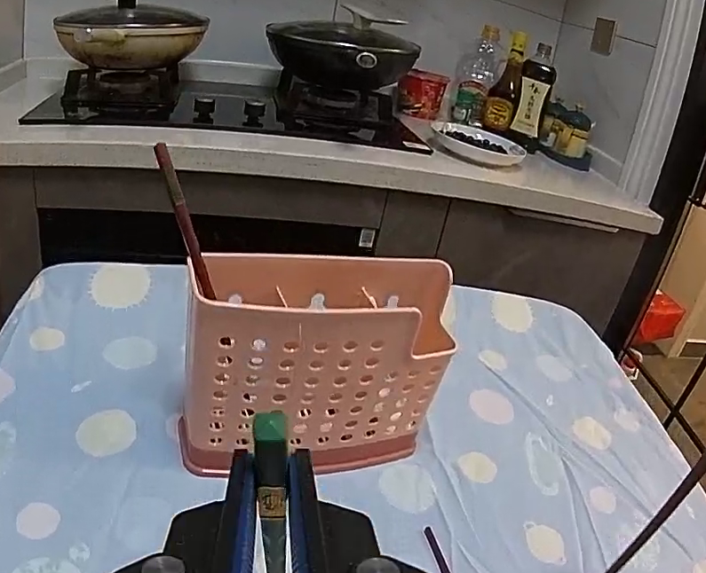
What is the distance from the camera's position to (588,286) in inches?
44.83

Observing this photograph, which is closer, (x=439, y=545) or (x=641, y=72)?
(x=439, y=545)

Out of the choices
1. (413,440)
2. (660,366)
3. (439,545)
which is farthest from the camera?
(660,366)

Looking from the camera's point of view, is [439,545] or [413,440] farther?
[413,440]

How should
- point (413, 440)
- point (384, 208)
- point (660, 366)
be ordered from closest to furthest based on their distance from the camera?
point (413, 440), point (384, 208), point (660, 366)

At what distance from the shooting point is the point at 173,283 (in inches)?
20.94

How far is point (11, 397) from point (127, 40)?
74.3 cm

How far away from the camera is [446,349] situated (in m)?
0.400

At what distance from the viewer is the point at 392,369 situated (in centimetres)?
36.0

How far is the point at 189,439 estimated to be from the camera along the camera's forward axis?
351 millimetres

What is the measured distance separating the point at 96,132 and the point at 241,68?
58.6 cm

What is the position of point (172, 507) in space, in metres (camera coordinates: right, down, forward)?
(-0.117, 0.148, 0.329)

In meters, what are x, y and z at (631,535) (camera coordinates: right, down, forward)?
(0.248, 0.205, 0.391)

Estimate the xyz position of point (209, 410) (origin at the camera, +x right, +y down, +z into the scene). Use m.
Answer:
(-0.091, 0.079, 0.334)

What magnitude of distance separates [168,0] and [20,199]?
0.696m

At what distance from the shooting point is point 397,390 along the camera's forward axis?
0.377 metres

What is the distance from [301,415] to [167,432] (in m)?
0.112

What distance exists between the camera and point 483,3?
1.334m

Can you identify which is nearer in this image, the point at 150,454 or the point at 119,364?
the point at 150,454

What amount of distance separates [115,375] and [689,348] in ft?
8.696

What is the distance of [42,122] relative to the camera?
81.0 centimetres

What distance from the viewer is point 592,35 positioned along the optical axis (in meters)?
1.264

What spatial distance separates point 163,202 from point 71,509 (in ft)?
2.073
